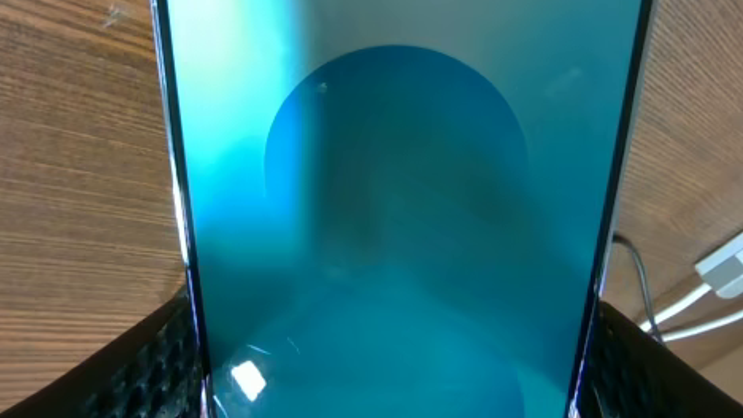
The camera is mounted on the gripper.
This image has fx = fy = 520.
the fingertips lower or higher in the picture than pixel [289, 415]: higher
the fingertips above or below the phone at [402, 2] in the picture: below
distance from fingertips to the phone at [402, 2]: 6 cm
